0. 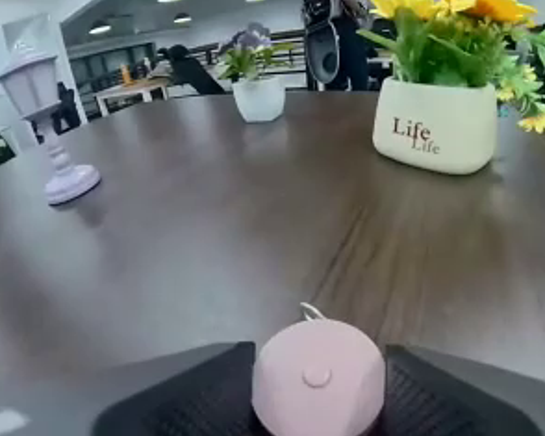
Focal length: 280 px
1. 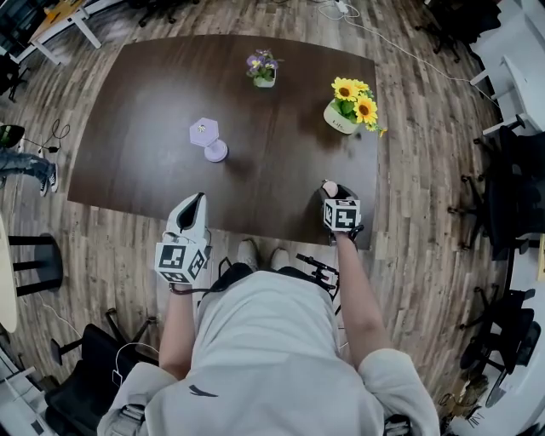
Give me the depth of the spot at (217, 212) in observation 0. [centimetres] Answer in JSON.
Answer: {"estimate_cm": 22.7}
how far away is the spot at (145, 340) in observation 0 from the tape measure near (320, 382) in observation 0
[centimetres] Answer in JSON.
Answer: {"estimate_cm": 9.2}
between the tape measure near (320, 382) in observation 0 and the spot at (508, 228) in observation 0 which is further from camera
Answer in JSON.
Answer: {"estimate": "spot at (508, 228) in observation 0"}
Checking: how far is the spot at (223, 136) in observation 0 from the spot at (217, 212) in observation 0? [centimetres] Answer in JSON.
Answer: {"estimate_cm": 22.8}
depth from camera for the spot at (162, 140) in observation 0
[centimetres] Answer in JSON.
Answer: {"estimate_cm": 46.9}
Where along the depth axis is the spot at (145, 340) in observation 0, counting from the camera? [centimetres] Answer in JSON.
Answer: {"estimate_cm": 13.3}
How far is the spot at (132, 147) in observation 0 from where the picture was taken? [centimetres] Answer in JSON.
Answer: {"estimate_cm": 46.7}
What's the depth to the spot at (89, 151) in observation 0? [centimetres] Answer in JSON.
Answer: {"estimate_cm": 51.8}
